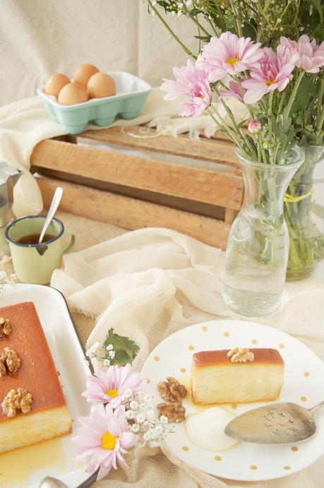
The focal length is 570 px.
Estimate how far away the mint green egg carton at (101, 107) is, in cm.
136.2
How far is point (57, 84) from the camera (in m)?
1.359
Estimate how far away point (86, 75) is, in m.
1.408
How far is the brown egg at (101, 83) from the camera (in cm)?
134.0
